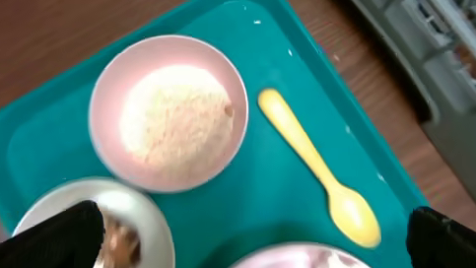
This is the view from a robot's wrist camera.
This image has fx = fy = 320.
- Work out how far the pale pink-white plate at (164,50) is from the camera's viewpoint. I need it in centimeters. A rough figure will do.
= 25
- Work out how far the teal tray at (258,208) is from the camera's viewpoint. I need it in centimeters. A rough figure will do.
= 28
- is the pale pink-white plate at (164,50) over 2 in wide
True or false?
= True
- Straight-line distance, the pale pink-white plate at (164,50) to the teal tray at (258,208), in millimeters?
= 155
